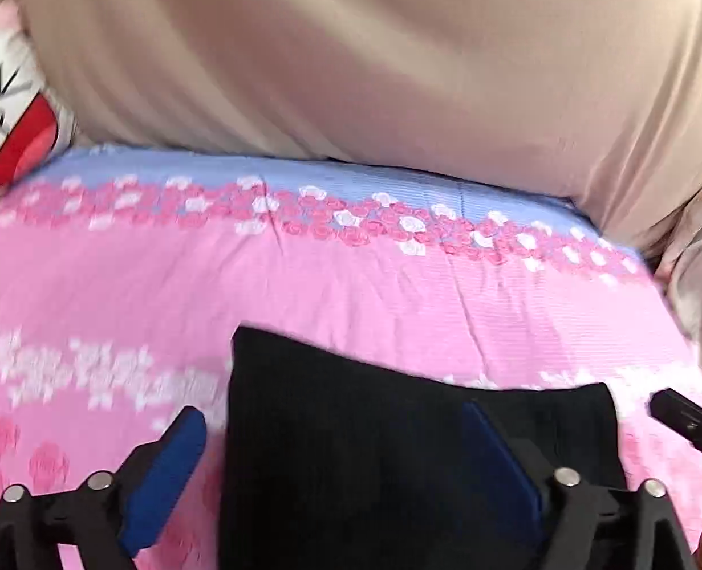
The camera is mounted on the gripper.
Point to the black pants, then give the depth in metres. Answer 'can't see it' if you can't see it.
x=363, y=507, 0.164 m
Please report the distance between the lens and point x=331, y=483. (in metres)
Its depth is about 0.172 m.
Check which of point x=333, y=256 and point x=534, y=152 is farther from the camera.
The more distant is point x=534, y=152.
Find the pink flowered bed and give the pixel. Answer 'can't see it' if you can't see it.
x=163, y=302
